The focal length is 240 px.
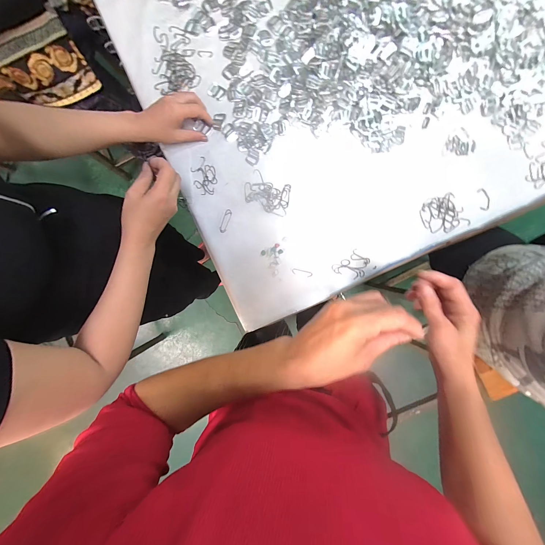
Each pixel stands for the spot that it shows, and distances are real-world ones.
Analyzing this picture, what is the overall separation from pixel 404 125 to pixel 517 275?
1.153ft

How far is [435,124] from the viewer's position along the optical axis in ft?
1.522

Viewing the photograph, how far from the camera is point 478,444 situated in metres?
0.269

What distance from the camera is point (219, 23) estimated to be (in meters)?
0.473

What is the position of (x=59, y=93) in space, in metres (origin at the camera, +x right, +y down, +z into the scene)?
(-0.543, -0.456, 0.613)

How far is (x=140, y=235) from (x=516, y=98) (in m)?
0.707

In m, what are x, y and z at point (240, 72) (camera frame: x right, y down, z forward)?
(-0.063, -0.393, 0.472)

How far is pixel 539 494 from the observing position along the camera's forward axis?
1477mm

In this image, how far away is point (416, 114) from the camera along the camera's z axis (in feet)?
1.513

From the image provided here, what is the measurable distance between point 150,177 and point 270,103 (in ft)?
0.945

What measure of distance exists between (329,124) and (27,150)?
0.493m

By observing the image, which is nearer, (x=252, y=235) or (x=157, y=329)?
(x=252, y=235)

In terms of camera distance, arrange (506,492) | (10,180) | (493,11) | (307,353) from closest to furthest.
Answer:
(307,353) < (506,492) < (493,11) < (10,180)

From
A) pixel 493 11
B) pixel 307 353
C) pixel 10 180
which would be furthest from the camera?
pixel 10 180

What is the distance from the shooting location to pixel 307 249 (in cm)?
47.9

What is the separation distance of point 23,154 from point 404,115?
25.01 inches

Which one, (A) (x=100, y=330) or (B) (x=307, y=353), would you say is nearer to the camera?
(B) (x=307, y=353)

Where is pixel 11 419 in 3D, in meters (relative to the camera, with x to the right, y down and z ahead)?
(-0.218, 0.123, 0.201)

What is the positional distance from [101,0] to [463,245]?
101.3 cm

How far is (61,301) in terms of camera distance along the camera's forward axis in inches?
13.55

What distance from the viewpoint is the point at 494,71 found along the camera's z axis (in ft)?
1.478

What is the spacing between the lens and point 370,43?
1.404ft

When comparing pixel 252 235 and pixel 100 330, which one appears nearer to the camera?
pixel 100 330
